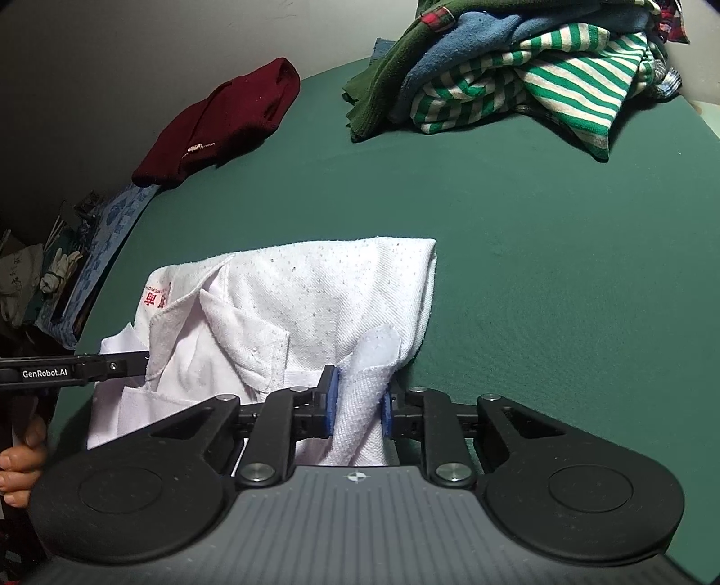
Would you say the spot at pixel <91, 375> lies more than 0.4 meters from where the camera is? No.
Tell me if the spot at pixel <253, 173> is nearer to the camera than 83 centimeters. Yes.
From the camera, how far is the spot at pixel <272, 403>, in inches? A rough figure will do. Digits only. 3
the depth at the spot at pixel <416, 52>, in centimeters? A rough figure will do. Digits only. 23
